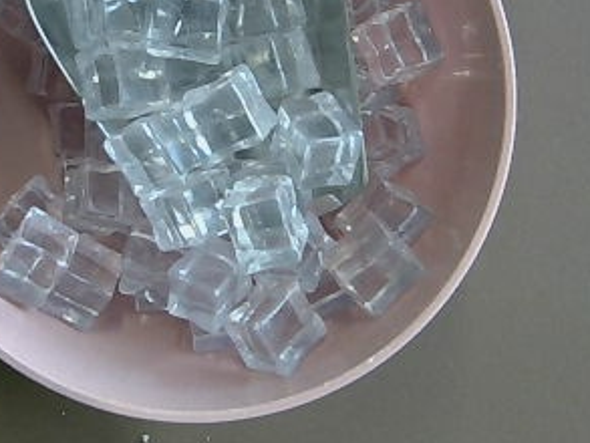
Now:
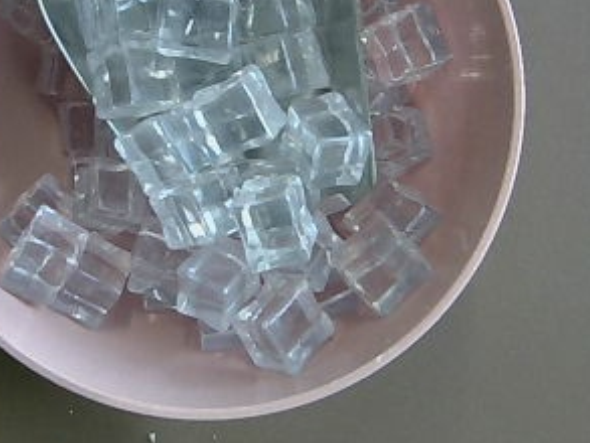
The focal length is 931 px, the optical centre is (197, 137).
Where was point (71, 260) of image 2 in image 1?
[61, 262]
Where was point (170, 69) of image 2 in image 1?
[159, 70]
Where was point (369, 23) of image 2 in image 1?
[360, 21]
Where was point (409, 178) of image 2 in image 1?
[402, 177]
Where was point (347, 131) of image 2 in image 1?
[338, 132]
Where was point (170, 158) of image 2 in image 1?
[159, 159]
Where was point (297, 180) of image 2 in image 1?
[287, 180]
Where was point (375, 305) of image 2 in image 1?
[367, 305]
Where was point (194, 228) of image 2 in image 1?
[184, 229]
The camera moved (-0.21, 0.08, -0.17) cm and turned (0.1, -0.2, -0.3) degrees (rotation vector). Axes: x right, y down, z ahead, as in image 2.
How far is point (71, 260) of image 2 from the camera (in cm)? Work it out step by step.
Match in image 1: (61, 262)
Lens distortion: small
With the camera's turn undone = (61, 262) rotated by (-0.1, 0.2, 0.3) degrees = (64, 263)
Disparity in x = 64 - 71 = -7 px, too small to triangulate
Estimated depth ~ 31.3 cm
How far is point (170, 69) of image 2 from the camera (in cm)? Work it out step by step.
Match in image 1: (159, 70)
Lens distortion: small
With the camera's turn undone = (159, 70) rotated by (-0.1, 0.2, 0.3) degrees = (163, 71)
Disparity in x = 163 - 170 = -7 px, too small to triangulate
Estimated depth ~ 30.0 cm
